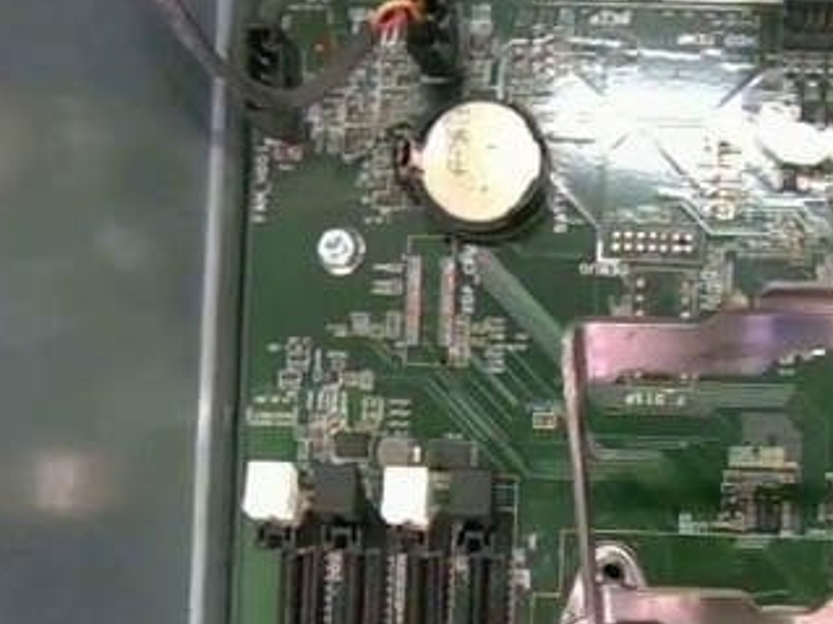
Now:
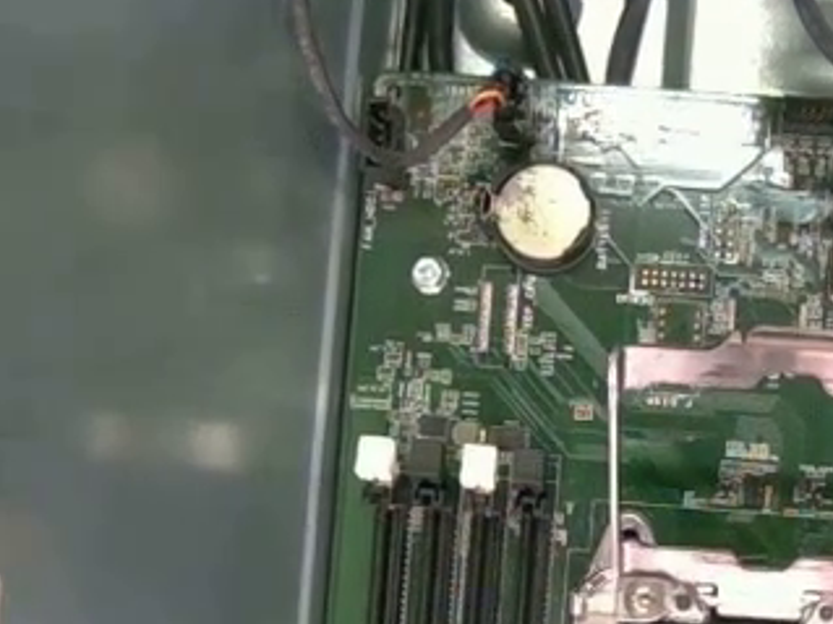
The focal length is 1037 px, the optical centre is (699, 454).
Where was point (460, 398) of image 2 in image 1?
[386, 406]
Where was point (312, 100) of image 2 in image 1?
[158, 19]
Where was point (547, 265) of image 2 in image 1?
[488, 229]
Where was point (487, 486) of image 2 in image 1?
[419, 520]
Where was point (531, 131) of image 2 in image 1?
[461, 61]
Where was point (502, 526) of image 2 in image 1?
[446, 568]
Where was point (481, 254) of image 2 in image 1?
[405, 221]
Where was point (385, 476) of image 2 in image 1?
[283, 513]
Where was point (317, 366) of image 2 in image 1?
[197, 374]
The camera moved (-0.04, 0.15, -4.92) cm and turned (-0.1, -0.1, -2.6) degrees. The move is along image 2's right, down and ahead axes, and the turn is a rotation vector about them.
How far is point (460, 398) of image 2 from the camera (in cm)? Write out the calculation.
In image 1: (386, 406)
Lens distortion: small
With the camera's turn undone = (386, 406) rotated by (0.1, 0.1, 2.6) degrees = (390, 390)
Shift in x = 390 − 460 = -70 px
Pixels from centre = 390 − 699 = -309 px
Depth = (focal length × move right − pixels from centre × move ahead) ÷ shift = (1037 × (-0.04) − (-309) × (-4.92)) ÷ (-70) = (-41.48 − 1520.28) ÷ (-70) = -1561.76 ÷ (-70) = 22.3 cm
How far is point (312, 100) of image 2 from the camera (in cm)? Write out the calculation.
In image 1: (158, 19)
Lens distortion: small
With the camera's turn undone = (158, 19) rotated by (0.1, 0.1, 2.6) degrees = (180, -7)
Shift in x = 180 − 312 = -132 px
Pixels from centre = 180 − 699 = -519 px
Depth = (focal length × move right − pixels from centre × move ahead) ÷ shift = (1037 × (-0.04) − (-519) × (-4.92)) ÷ (-132) = (-41.48 − 2553.48) ÷ (-132) = -2594.96 ÷ (-132) = 19.7 cm
